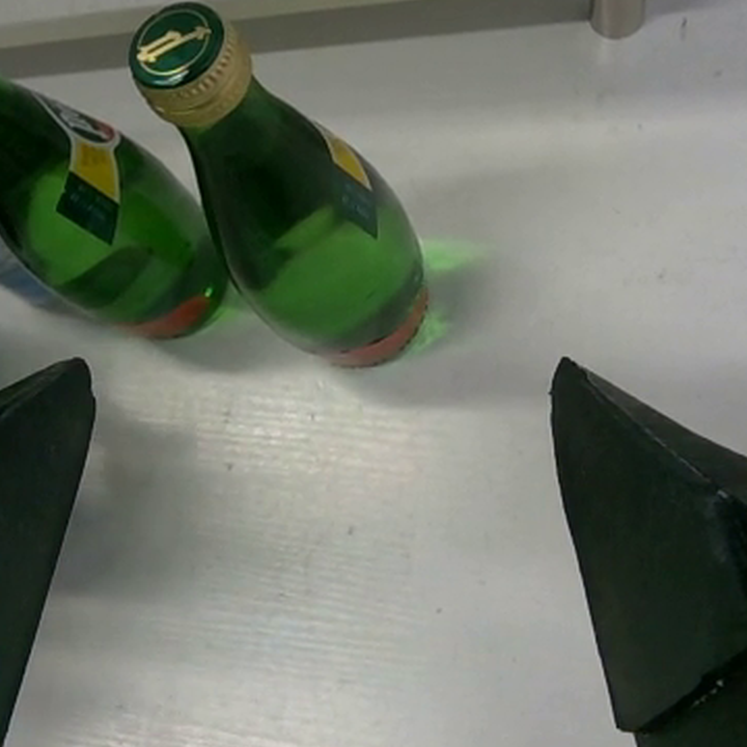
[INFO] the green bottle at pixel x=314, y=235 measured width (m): 0.047
